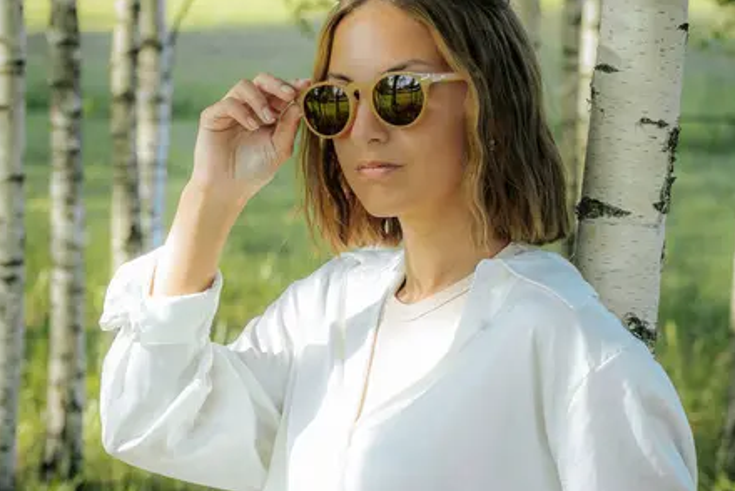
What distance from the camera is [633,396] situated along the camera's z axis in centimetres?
177

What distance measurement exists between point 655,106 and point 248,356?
790 mm

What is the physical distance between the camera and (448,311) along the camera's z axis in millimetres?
2035

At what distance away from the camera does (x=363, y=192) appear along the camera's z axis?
2.00 m

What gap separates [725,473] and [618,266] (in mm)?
4165

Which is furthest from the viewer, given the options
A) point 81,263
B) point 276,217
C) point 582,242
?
point 276,217

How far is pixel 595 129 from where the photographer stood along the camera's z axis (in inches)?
92.9

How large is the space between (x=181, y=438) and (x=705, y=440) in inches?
205

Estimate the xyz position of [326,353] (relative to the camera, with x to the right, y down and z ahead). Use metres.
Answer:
(-0.06, 0.17, 2.14)

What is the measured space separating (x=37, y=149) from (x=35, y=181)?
1.72ft

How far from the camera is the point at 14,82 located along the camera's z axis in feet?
17.5

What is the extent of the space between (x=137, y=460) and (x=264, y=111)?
591 mm

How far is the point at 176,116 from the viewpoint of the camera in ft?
43.8

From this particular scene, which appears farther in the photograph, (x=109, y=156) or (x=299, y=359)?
(x=109, y=156)

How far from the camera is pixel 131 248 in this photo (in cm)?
656

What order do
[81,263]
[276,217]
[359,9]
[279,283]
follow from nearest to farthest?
[359,9] < [81,263] < [279,283] < [276,217]

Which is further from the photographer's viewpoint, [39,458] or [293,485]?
[39,458]

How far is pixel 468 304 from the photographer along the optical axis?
6.34 feet

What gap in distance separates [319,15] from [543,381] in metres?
12.5

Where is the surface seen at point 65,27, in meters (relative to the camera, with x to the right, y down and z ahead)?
(-1.25, -0.91, 5.83)

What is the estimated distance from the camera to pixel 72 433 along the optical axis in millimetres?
6101

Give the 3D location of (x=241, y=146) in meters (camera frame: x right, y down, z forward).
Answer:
(-0.20, -0.16, 2.23)

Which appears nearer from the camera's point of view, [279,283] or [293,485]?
[293,485]
